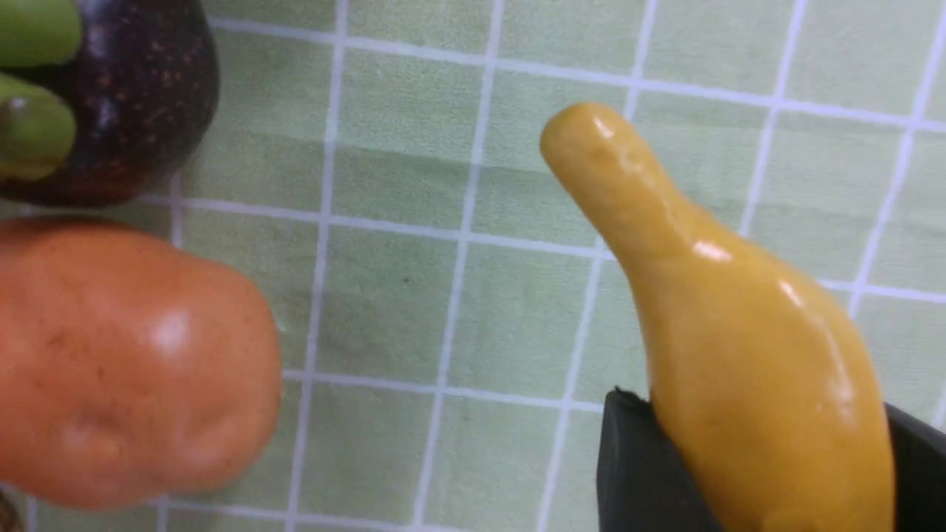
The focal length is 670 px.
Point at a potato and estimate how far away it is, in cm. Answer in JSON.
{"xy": [125, 363], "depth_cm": 13.9}
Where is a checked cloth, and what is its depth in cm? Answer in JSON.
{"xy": [457, 310], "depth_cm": 19.9}
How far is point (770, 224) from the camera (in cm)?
19.4
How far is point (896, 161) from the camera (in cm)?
19.0
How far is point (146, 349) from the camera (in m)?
0.14
